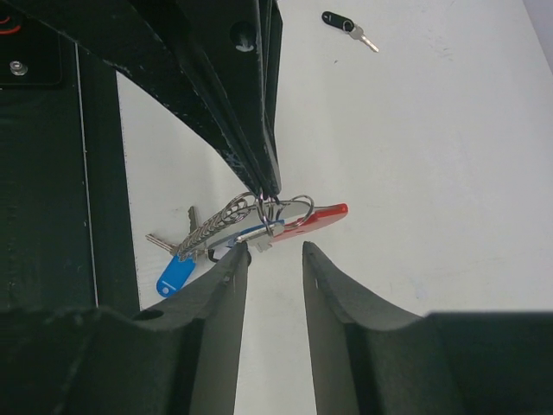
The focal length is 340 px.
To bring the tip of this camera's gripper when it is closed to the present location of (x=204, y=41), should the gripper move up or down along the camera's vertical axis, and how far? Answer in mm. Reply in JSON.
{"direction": "up", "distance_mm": 64}

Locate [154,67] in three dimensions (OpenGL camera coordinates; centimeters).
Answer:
(-3.5, 4.1, -9.6)

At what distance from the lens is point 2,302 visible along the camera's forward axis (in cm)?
27.4

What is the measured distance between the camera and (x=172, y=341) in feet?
0.161

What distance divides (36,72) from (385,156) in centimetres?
39.5

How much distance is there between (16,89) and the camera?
318 mm

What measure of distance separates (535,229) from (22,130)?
63.8 centimetres

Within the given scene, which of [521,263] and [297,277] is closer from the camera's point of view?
[297,277]

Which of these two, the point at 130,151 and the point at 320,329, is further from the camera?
the point at 130,151

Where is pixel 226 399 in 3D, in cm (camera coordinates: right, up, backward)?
(-1.5, -5.6, -9.9)

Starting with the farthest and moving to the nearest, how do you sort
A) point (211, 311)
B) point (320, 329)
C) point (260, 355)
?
point (260, 355)
point (320, 329)
point (211, 311)

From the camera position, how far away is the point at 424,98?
479mm

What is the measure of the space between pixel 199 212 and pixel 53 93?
183 millimetres

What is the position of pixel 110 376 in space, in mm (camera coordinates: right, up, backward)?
(-19, -19, -38)

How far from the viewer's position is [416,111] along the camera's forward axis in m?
0.467

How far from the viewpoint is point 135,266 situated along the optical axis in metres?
0.315

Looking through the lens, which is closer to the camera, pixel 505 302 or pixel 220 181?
pixel 220 181

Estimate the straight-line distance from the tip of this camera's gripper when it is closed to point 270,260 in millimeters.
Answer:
207

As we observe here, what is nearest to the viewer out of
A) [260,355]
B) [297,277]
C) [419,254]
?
[260,355]

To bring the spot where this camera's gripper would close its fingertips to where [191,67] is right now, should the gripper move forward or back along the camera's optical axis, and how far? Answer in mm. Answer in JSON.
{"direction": "back", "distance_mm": 49}

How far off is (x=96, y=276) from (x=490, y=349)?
0.331 meters

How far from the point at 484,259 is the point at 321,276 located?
423 millimetres

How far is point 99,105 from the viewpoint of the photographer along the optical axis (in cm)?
34.3

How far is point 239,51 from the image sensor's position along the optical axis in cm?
9.7

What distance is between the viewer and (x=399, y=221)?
0.414m

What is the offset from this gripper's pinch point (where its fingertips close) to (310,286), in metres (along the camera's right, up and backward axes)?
(0.014, -0.011, 0.022)

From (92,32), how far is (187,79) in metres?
0.027
